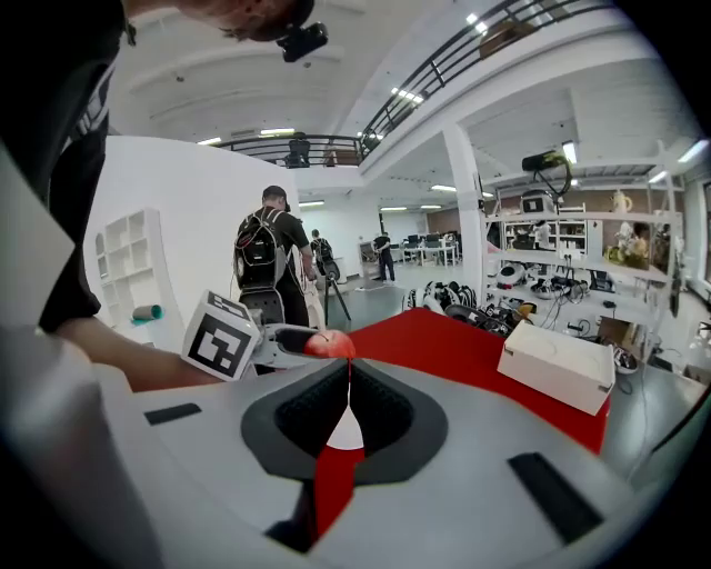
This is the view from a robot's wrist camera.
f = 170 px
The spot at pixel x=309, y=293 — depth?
The spot at pixel x=309, y=293 lies at roughly 1.61 meters from the camera.

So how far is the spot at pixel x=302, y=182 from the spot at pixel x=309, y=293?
The spot at pixel x=309, y=293 lies at a distance from the spot at pixel x=302, y=182 of about 2.64 meters.

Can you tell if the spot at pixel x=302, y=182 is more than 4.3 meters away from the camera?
No.

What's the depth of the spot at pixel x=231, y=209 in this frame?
Relative to the camera, the spot at pixel x=231, y=209 sits at a depth of 1.56 meters.

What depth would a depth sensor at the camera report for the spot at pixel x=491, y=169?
The range from the camera to the spot at pixel x=491, y=169 is 3.03 meters.

